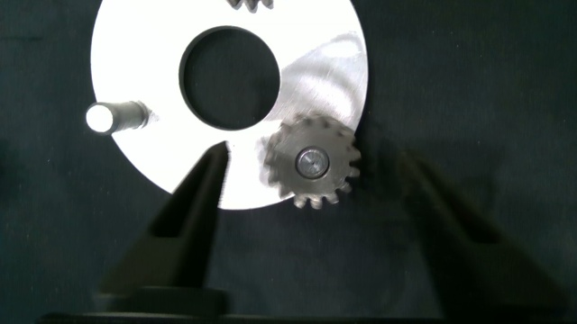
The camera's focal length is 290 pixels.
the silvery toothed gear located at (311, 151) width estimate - 4cm.
